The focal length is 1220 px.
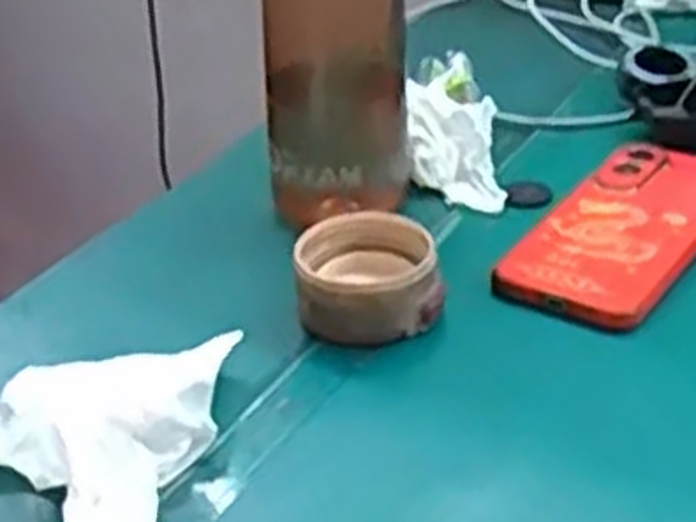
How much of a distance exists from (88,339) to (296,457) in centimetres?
12.8

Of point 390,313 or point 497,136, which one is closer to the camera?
point 390,313

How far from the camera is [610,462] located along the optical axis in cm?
50.3

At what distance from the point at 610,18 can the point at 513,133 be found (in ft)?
0.71

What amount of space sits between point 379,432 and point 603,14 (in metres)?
0.49

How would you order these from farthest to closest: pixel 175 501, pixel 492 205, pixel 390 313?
pixel 492 205, pixel 390 313, pixel 175 501

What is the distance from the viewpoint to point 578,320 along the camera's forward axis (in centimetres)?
57.9

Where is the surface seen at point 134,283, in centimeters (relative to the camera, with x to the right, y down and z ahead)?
(-10.3, 1.1, 58.6)

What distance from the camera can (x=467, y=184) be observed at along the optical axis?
2.270 ft

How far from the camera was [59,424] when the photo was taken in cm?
48.3

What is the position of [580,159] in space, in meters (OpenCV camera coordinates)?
(0.140, -0.061, 0.740)

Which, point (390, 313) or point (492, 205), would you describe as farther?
point (492, 205)

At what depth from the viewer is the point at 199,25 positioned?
5.265 feet

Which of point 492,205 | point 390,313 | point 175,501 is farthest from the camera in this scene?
point 492,205

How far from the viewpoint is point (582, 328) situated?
0.57 meters

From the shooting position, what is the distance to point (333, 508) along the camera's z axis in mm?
489

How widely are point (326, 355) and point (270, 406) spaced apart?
42mm

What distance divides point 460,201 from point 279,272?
0.430 feet

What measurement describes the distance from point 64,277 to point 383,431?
191 millimetres

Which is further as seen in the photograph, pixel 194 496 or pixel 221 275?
pixel 221 275

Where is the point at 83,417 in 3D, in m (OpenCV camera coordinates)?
(-0.107, 0.063, 0.493)

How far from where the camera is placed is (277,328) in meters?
0.58

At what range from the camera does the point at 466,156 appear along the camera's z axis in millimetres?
693
